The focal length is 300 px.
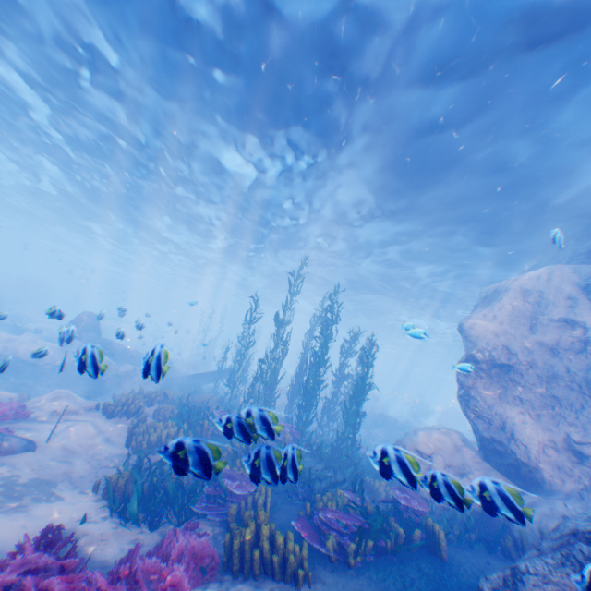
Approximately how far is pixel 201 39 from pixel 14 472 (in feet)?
41.9

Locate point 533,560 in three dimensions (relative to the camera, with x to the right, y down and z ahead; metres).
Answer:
(3.57, 3.98, 4.43)

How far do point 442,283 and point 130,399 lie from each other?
20.7 meters

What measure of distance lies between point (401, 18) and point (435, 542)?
39.6ft

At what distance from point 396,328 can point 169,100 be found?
35.0 meters

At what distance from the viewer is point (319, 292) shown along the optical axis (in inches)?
1310

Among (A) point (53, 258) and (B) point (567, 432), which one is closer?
(B) point (567, 432)

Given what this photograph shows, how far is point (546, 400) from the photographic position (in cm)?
929

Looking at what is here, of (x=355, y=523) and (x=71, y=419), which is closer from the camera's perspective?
(x=355, y=523)

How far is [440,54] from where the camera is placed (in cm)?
796

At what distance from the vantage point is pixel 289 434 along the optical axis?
418 inches

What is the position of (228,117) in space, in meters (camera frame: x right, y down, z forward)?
(-2.78, -7.39, 12.29)

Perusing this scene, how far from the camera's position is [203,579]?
4.91 meters

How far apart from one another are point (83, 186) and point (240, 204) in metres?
14.5

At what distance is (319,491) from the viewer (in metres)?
8.39

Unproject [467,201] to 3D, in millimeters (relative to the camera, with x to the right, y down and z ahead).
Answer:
(7545, -4106, 12945)

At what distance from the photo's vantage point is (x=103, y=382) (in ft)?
61.7

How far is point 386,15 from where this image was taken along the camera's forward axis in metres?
7.47

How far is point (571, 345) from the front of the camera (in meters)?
9.66

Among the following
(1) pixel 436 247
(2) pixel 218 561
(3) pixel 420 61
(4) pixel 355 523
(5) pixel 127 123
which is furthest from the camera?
(1) pixel 436 247

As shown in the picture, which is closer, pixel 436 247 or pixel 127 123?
pixel 127 123

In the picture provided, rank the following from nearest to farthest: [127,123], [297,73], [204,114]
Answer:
[297,73]
[204,114]
[127,123]

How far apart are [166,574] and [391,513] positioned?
16.9 feet
